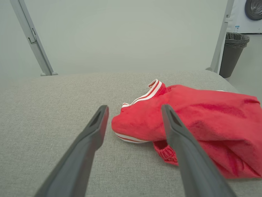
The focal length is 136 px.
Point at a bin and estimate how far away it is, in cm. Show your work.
Location: (235, 53)
Opposite edges: (231, 75), (238, 33)
Span in the image = sqrt((238 - 231)^2 + (75 - 33)^2) = 43 px
Real span ≈ 27.9 cm
Distance = focal length * real span / span in the image = 136 * 27.9 / 43 = 88.2 cm
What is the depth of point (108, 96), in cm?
33.8
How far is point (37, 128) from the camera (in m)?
0.267
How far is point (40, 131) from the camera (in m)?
0.259
